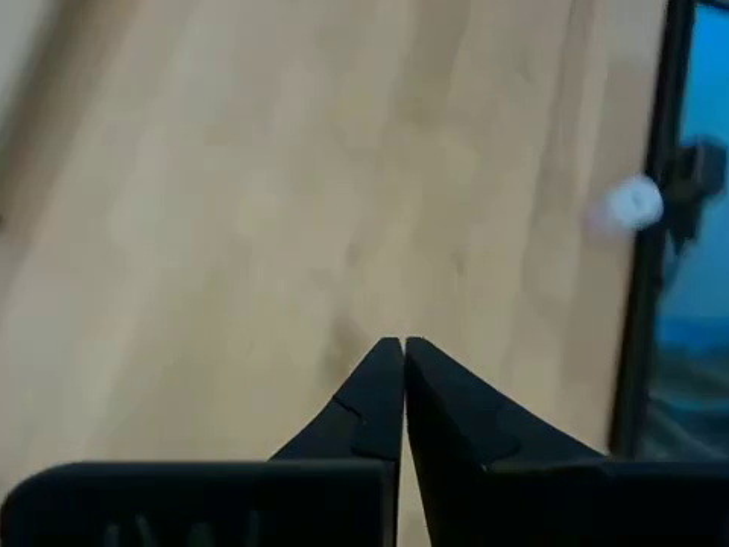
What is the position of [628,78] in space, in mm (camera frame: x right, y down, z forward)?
(249, -184, 467)

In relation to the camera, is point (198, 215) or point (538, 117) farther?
point (538, 117)

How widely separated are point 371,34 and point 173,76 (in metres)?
0.177

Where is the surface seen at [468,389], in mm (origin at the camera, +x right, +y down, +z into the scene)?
(16, 18, 78)

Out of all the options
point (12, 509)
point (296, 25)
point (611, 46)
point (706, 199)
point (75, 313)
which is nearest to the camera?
point (12, 509)

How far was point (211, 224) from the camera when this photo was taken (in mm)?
391

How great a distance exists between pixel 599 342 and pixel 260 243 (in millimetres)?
290

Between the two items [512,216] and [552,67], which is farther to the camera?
[552,67]

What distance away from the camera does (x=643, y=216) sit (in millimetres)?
372

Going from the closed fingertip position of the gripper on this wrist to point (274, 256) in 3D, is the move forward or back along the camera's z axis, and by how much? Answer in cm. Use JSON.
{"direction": "forward", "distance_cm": 28.2}

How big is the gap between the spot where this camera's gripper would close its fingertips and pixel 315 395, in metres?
0.277

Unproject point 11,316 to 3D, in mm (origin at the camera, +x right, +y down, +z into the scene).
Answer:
(-265, 32, 358)

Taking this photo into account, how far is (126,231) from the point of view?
38.1 cm

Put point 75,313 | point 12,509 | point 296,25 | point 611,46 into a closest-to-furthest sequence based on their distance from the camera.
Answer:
point 12,509, point 75,313, point 296,25, point 611,46

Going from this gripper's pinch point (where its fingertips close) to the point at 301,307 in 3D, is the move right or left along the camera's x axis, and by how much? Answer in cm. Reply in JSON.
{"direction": "left", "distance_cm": 5.7}

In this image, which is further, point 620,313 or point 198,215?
point 620,313

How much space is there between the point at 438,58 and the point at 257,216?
0.717 feet

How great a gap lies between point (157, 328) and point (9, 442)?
127 millimetres

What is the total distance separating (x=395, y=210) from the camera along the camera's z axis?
0.411m

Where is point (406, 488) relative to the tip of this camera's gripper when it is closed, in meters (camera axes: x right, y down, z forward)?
(0.023, 0.141, 0.257)

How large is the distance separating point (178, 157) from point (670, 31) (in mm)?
481

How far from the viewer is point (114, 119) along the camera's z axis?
0.399 meters

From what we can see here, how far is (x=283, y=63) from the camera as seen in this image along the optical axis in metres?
0.427

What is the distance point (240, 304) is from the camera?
380 mm

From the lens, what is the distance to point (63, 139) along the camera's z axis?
39.0cm

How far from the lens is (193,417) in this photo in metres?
0.359

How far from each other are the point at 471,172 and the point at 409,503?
0.894 feet
